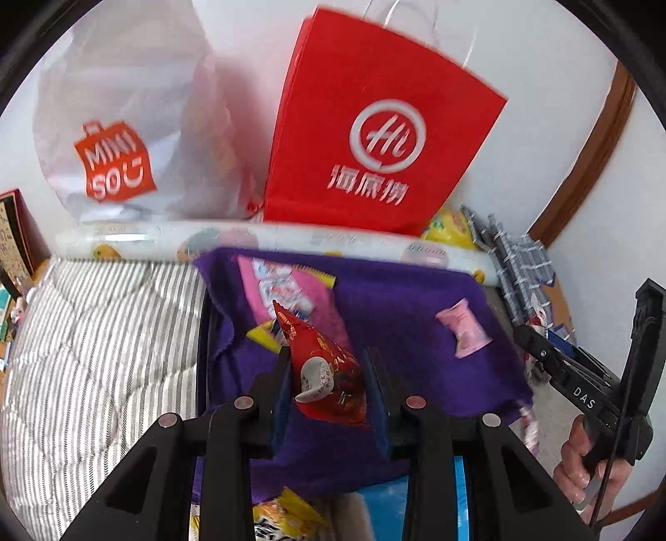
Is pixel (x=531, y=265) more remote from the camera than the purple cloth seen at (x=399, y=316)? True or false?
True
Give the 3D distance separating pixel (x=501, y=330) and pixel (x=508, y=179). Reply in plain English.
About 36.0 centimetres, straight-line.
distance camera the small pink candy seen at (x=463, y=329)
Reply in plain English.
Close to 26.3 centimetres.
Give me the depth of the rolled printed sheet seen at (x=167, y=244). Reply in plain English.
About 21.0 centimetres.
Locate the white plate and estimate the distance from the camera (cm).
This image doesn't seem to have a white plate in it.
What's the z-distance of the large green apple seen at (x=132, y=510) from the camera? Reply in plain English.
I can't find the large green apple in this picture.
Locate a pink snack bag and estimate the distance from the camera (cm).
(x=287, y=291), 17.8 centimetres
